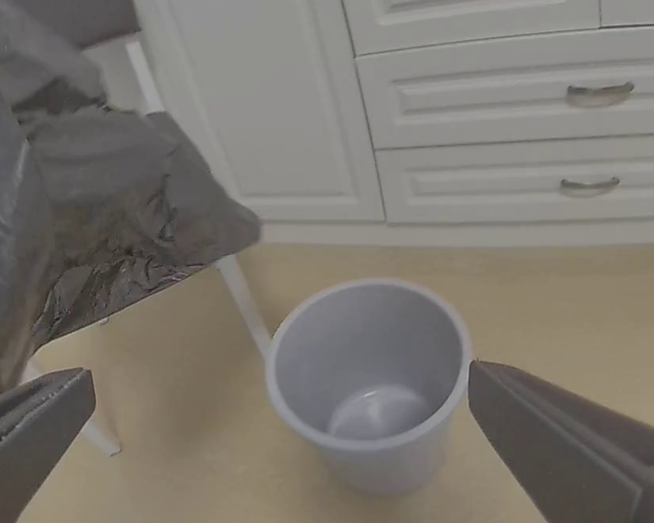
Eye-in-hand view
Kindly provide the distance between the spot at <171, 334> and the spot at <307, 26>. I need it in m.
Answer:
0.69
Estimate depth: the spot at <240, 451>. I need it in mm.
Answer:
657
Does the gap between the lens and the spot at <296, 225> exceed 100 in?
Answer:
no
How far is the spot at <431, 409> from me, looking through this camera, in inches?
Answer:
24
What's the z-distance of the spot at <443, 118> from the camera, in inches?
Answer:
27
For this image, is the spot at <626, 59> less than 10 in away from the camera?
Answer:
no
